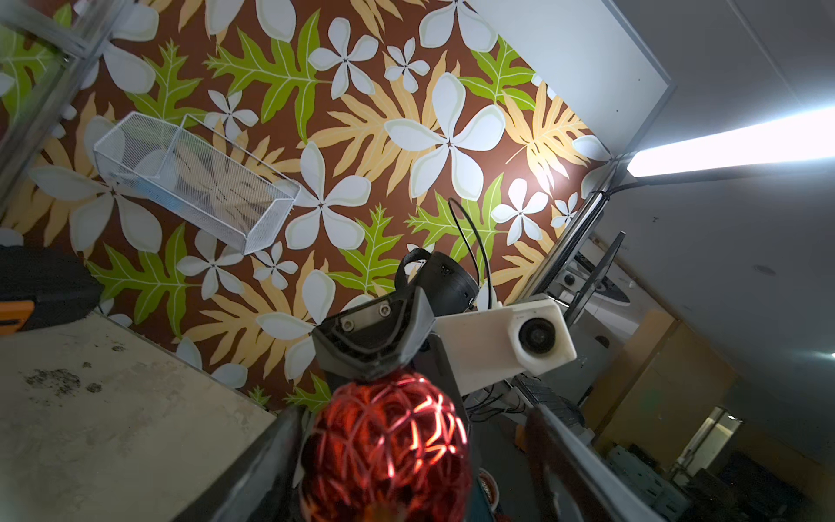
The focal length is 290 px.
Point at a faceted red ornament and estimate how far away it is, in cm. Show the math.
Position in the image: (384, 453)
Edges: (304, 447), (467, 447)
Apparent size = 467 - 304 = 163 px
Real size ≈ 5.0 cm
Distance = focal length × real size / apparent size = 290 × 5.0 / 163 = 8.9 cm
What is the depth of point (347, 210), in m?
0.66
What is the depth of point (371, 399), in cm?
9.1
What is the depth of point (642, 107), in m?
0.76
